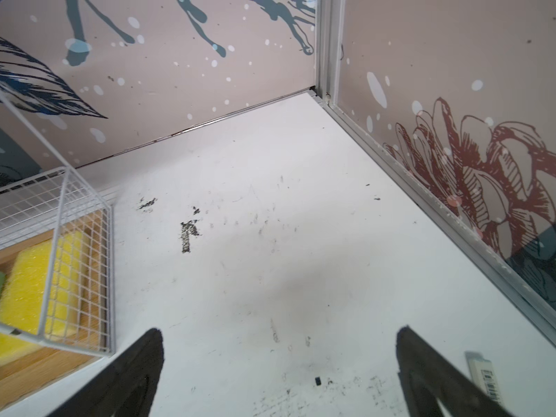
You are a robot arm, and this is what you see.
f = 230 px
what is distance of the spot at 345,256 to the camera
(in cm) 26.9 centimeters.
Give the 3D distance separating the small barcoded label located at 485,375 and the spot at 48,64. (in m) 0.631 meters.
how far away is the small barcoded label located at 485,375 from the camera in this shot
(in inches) 7.6 inches.
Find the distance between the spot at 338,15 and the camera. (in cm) 41.0 centimeters.
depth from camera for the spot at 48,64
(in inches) 13.8 inches.
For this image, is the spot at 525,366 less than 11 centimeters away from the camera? No.
